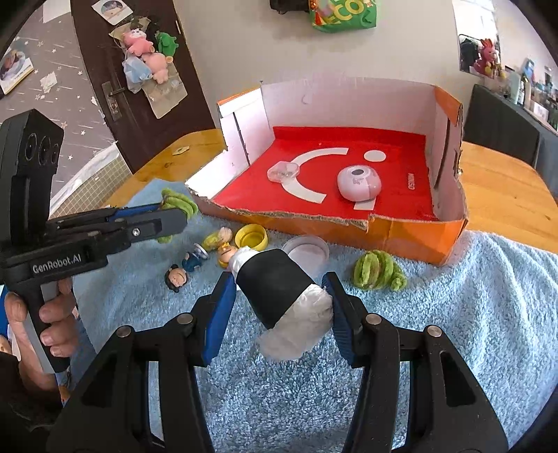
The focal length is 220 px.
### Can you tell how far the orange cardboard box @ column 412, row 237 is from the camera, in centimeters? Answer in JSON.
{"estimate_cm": 12.8}

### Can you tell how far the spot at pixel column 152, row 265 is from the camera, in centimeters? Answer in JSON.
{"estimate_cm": 22.0}

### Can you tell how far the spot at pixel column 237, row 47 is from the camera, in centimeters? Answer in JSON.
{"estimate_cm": 103.4}

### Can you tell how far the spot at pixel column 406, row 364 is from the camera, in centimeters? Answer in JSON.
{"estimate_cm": 10.0}

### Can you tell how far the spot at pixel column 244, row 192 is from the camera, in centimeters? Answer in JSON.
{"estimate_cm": 27.0}

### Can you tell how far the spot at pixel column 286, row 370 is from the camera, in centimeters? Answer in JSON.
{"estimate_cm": 12.1}

